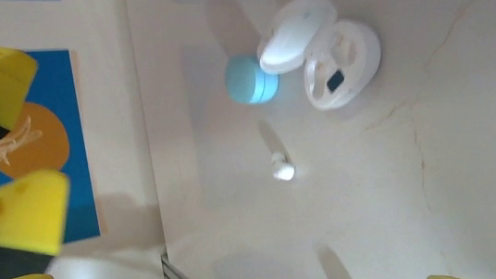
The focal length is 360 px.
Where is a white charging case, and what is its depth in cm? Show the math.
Pixel: (340, 52)
Edges: (274, 19), (366, 84)
Size in the image = sqrt((366 - 274)^2 + (84 - 19)^2) = 113 px
True size: about 6.4 cm
Depth = focal length * true size / size in the image = 360 * 6.4 / 113 = 20.4 cm
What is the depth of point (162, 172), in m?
0.727
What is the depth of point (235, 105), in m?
0.384
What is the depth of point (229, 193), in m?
0.434
